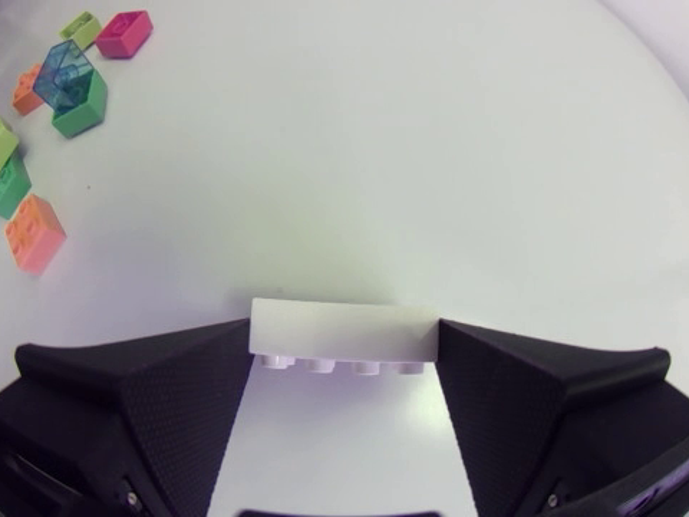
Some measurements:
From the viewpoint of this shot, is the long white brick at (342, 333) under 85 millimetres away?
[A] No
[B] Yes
[A] No

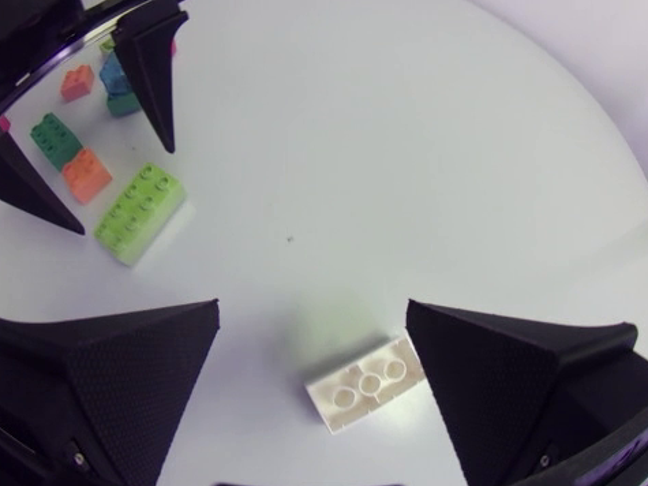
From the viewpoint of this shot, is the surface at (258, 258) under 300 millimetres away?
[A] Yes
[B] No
[A] Yes

